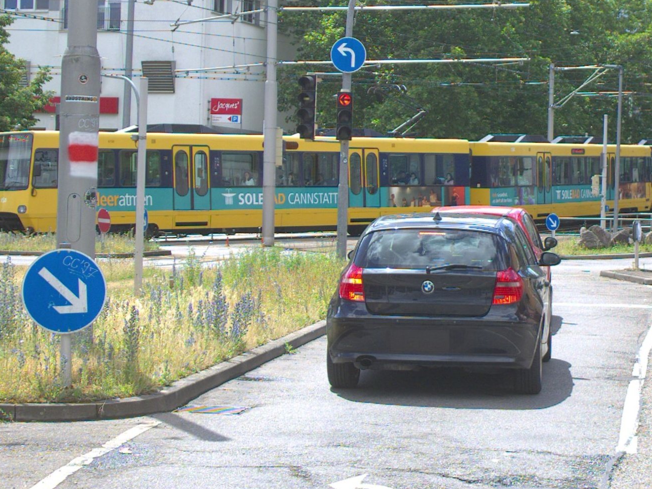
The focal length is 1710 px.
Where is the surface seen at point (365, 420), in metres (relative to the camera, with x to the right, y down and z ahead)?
(0.28, 1.24, 12.13)

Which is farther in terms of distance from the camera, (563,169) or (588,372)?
(563,169)

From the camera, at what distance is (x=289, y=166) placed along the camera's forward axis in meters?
49.9

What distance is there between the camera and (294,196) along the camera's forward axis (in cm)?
5652

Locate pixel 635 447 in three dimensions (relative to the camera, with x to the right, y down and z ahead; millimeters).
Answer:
(1982, 1293, 10922)

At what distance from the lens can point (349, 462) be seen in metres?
10.1

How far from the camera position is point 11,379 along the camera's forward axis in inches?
480

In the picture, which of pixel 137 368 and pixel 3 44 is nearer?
pixel 137 368

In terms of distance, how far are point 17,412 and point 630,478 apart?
4.22 m

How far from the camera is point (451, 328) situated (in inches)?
508

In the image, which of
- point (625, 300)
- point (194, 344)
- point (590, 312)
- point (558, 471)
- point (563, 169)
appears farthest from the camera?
point (563, 169)

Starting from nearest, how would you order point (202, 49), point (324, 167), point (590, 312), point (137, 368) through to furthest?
point (137, 368) < point (590, 312) < point (324, 167) < point (202, 49)

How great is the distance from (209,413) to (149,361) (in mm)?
571

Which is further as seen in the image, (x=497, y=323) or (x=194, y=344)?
(x=194, y=344)

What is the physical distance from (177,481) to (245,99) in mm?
70066

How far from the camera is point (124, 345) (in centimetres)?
1471

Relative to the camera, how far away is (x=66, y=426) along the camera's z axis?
11.7 meters

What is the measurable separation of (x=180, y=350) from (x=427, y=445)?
3990mm

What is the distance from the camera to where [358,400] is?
1327cm

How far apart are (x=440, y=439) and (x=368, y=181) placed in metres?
47.7

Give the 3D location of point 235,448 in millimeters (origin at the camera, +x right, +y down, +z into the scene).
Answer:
(-565, 1261, 10673)

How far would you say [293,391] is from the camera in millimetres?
13840

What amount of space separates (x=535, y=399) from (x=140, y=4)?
225 feet
